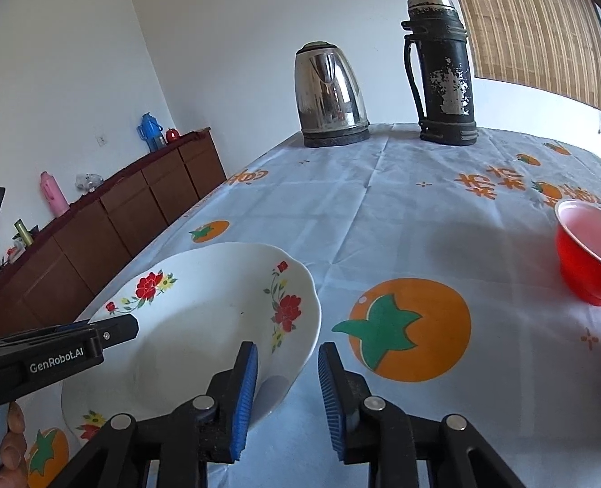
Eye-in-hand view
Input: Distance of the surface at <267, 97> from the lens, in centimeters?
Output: ~192.2 cm.
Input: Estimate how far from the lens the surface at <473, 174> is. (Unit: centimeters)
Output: ~35.0 cm.
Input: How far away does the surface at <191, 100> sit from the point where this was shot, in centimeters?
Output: ~216.5 cm.
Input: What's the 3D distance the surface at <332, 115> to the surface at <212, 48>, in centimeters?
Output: ~197.1 cm.
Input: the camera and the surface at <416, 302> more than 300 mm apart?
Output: No.
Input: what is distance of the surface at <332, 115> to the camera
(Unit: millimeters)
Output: ~562 mm.
